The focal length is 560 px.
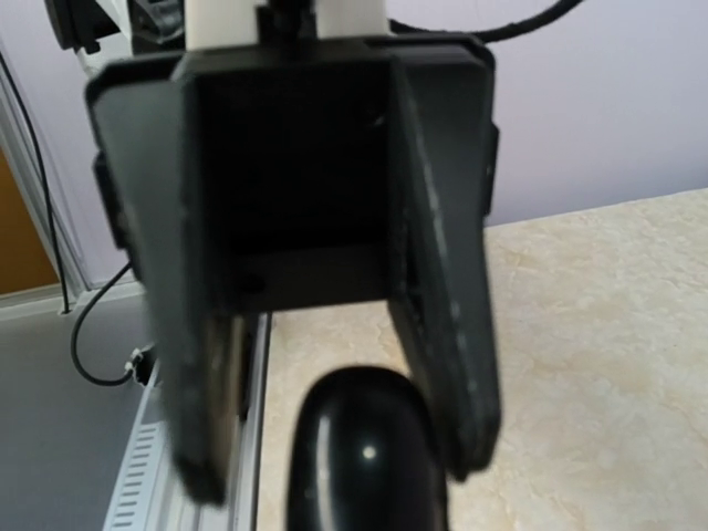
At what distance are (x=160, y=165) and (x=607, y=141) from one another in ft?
2.555

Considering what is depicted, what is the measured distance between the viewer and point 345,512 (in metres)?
0.082

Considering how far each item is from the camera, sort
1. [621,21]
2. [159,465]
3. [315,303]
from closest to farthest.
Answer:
[315,303] < [159,465] < [621,21]

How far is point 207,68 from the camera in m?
0.117

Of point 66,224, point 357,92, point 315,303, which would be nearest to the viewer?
point 357,92

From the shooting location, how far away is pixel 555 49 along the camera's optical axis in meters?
0.677

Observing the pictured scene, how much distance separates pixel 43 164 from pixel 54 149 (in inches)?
0.94

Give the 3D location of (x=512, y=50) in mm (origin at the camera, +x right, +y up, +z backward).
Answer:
(208, 273, -674)

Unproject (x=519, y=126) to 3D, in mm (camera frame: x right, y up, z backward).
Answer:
(228, 186, -726)

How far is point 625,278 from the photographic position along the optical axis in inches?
23.30

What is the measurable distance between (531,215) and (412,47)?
0.709 metres

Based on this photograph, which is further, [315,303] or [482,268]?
[315,303]

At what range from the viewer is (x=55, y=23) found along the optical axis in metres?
0.414

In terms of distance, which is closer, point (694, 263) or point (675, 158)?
point (694, 263)

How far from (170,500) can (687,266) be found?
0.590 m

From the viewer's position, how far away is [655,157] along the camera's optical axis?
0.768m

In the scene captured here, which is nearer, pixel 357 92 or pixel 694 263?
pixel 357 92

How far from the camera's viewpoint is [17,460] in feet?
1.649

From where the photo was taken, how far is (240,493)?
1.439 feet

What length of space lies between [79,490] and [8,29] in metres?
0.542

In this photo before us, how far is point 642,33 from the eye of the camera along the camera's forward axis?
0.674 m

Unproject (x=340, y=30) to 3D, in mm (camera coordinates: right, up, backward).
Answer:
(-3, 71, -163)

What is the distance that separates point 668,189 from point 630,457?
552 mm
